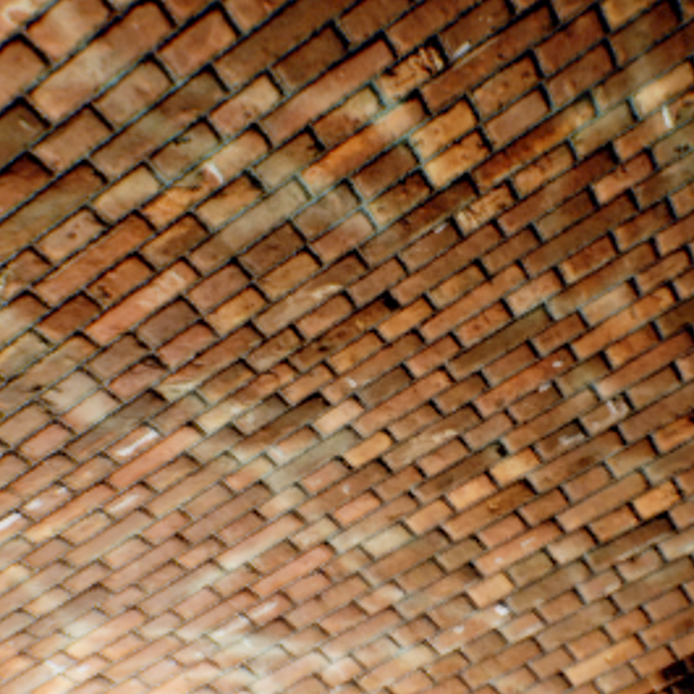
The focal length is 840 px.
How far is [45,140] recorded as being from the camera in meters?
1.77

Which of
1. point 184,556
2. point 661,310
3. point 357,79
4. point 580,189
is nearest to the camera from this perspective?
point 357,79

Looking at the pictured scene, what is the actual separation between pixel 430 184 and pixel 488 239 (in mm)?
216

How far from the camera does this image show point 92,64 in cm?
170

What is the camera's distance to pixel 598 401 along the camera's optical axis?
2411 millimetres

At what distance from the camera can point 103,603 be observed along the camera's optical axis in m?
2.61

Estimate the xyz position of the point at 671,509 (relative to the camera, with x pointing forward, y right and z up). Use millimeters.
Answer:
(2625, 1069, -536)

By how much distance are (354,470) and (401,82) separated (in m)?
1.10

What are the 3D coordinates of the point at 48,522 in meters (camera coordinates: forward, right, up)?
(2.39, -0.83, -0.51)

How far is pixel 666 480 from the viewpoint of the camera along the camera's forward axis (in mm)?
2571

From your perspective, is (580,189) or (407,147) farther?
(580,189)

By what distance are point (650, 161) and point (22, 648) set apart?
2349 millimetres

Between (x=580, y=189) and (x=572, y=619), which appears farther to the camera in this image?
(x=572, y=619)

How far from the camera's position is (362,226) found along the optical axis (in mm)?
2013

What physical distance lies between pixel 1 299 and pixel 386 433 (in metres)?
1.03

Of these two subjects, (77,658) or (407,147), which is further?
(77,658)

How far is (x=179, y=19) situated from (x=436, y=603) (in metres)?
1.91

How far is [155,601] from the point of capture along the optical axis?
2630 mm

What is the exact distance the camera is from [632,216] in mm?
2112

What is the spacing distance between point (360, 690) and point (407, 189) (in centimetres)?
186

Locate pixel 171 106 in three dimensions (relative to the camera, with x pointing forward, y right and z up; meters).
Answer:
(1.78, -0.34, 0.46)

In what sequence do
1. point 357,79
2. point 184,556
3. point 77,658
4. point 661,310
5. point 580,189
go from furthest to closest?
point 77,658
point 184,556
point 661,310
point 580,189
point 357,79

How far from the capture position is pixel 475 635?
9.28 ft
